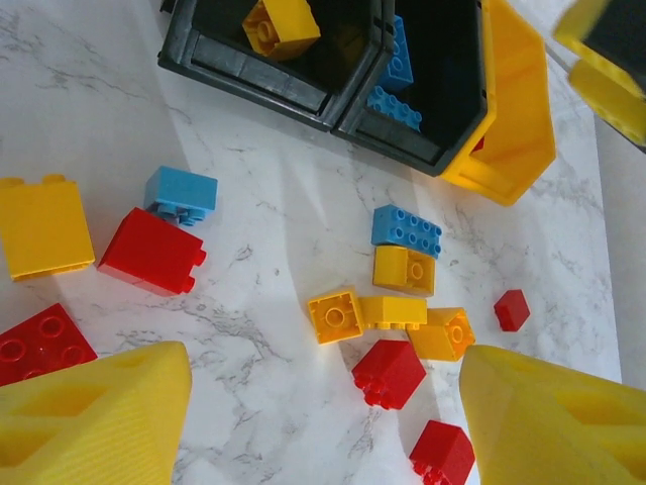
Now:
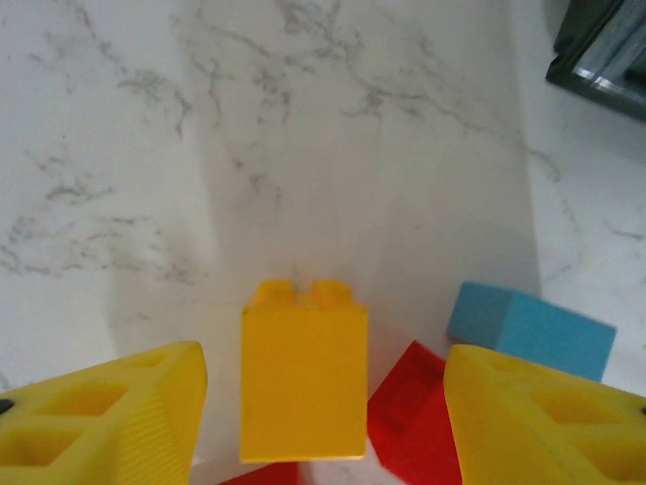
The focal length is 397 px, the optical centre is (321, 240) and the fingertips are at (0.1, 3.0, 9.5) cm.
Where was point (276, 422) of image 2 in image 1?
[30, 251]
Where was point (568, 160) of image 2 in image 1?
[194, 112]
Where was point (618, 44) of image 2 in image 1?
[185, 42]
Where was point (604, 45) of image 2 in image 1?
[178, 43]
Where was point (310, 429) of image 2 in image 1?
[55, 251]
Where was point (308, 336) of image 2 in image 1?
[40, 199]
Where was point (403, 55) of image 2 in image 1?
[75, 52]
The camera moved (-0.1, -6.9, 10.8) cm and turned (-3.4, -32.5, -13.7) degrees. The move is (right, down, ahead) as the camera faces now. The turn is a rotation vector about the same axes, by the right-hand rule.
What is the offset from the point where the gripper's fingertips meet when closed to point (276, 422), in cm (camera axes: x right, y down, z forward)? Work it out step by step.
In image 1: (30, 251)
Lens distortion: small
Without the rotation = (30, 251) rotated by (3.4, 32.5, 13.7) degrees = (300, 195)
Disparity in y = 195 − 422 = -227 px
Pixels from centre = 195 − 240 = -45 px
Depth = (focal length × move down − pixels from centre × move ahead) / disparity = (397 × (-6.9) − (-45) × 10.8) / (-227) = (-2739.3 − (-486)) / (-227) = -2253.3 / (-227) = 9.9 cm
Right of the camera = (x − centre x) × depth / focal length = (276 − 321) × 9.9 / 397 = -1.1 cm
Down from the camera = (y − centre y) × depth / focal length = (422 − 240) × 9.9 / 397 = 4.5 cm
From the fingertips = (right, down, depth) − fingertips = (-1.1, 4.5, 9.9) − (0.1, 3.0, 9.5) = (-1.2, 1.5, 0.4) cm
If I closed now, would that point be between the fingertips? maybe
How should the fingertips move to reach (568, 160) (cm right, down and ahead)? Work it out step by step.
In image 1: (194, 112)
Lens distortion: small
Without the rotation = (194, 112) rotated by (3.4, 32.5, 13.7) degrees = (462, 85)
Disparity in x = 462 − 568 = -106 px
Pixels from centre = 462 − 321 = 141 px
Depth = (focal length × move right − pixels from centre × move ahead) / disparity = (397 × (-0.1) − 141 × 10.8) / (-106) = (-39.7 − 1522.8) / (-106) = -1562.5 / (-106) = 14.7 cm
Right of the camera ≈ 9.3 cm
Down from the camera ≈ -3.0 cm
From the fingertips = (right, down, depth) − fingertips = (9.3, -3.0, 14.7) − (0.1, 3.0, 9.5) = (9.2, -6.0, 5.2) cm
If I closed now, would that point be between the fingertips? no
